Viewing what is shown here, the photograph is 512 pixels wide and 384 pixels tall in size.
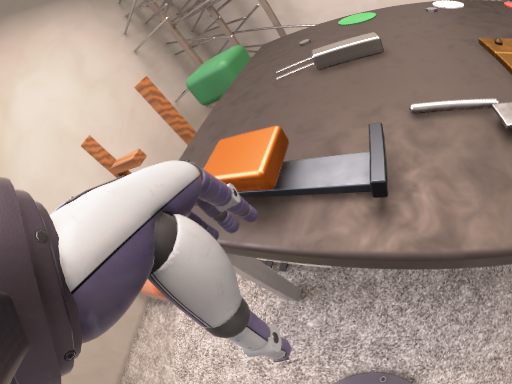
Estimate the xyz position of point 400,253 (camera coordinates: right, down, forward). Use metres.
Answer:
(0.159, 0.068, 0.209)

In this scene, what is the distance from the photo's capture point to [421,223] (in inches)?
8.31

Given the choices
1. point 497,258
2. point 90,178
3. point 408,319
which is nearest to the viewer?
point 497,258

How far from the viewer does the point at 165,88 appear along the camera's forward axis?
1.81m

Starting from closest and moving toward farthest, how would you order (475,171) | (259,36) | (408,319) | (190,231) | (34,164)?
(190,231)
(475,171)
(408,319)
(34,164)
(259,36)

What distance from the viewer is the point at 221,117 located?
0.68 meters

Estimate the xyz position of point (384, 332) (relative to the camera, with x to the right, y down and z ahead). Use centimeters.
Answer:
(55.3, 60.5, 73.8)

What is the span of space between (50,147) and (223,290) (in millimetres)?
1660

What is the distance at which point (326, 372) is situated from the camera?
750 millimetres

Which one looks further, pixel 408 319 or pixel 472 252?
pixel 408 319

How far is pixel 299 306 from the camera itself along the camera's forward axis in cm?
102.4

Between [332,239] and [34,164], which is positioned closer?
[332,239]

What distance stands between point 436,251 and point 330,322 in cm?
90.8

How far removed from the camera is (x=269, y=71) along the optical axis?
0.73m

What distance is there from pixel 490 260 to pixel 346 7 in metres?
2.21

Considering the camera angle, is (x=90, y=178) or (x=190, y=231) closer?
(x=190, y=231)

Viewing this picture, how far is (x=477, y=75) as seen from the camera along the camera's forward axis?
0.26 metres

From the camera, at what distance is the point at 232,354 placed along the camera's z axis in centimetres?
101.3

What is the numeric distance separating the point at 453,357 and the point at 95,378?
7.377ft

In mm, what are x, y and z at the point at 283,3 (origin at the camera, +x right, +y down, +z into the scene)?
(255, -1749, 1591)

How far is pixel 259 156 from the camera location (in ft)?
1.00

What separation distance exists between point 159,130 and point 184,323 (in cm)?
152.1

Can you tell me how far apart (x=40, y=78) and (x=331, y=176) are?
6.016ft
